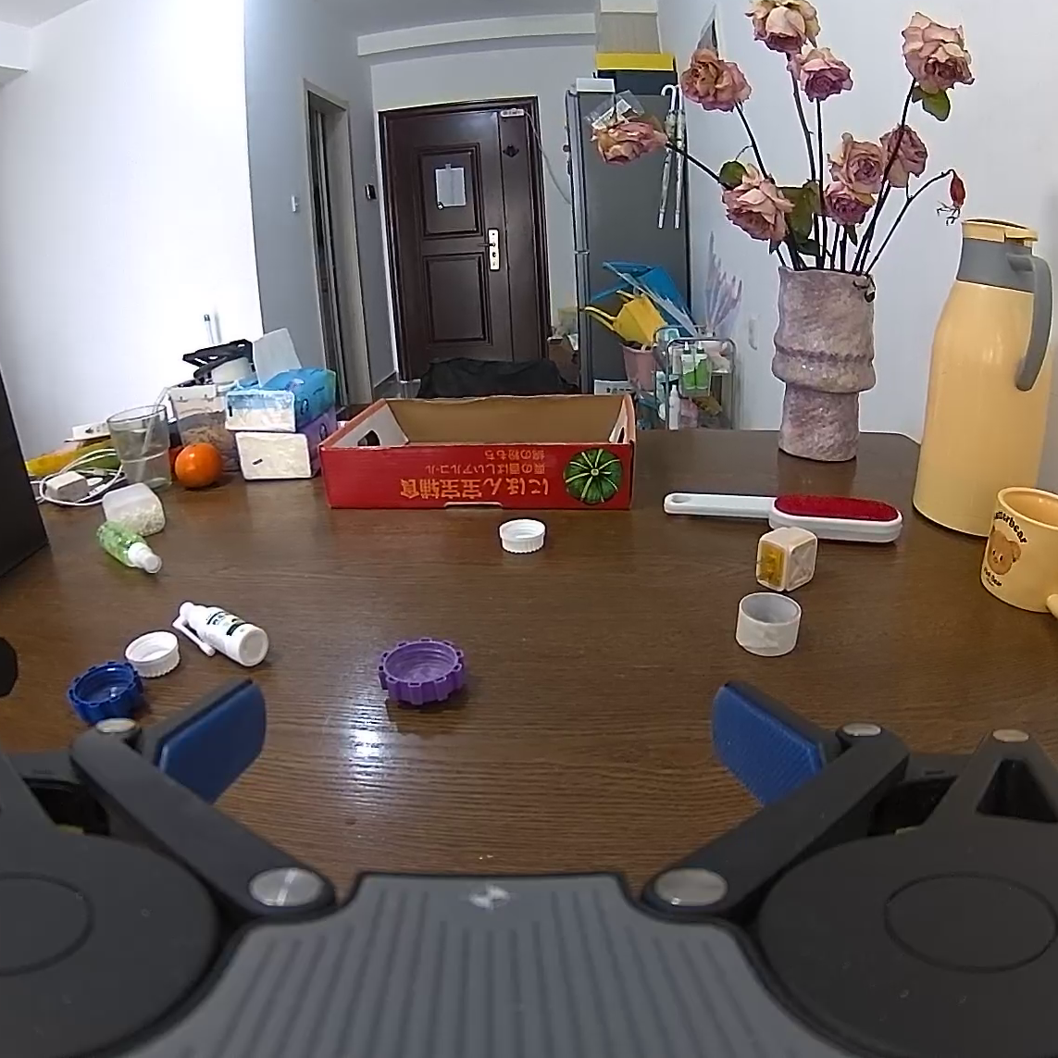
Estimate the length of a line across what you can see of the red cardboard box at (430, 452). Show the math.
Real size ~ 32.2 cm
Opposite edges: (320, 452), (633, 452)
Apparent size = 633 - 320 = 313 px
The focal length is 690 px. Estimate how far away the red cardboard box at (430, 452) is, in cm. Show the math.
Depth = focal length * real size / apparent size = 690 * 32.2 / 313 = 71.0 cm
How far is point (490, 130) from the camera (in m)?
4.435
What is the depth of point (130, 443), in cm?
82.1
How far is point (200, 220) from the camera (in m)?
2.753
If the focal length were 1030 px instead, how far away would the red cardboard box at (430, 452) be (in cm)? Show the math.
Depth = focal length * real size / apparent size = 1030 * 32.2 / 313 = 106.0 cm
